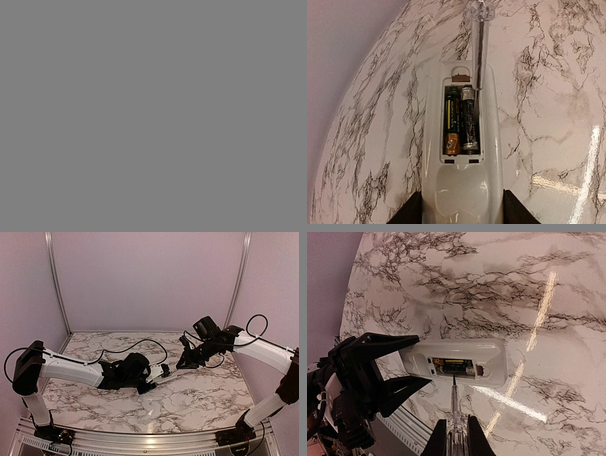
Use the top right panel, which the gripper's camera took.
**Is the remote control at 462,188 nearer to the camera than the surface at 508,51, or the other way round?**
The remote control at 462,188

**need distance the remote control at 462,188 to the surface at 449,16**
15.7 in

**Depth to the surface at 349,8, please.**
15.2 in

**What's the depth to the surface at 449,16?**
14.2 in

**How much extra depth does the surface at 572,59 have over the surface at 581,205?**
2.8 in

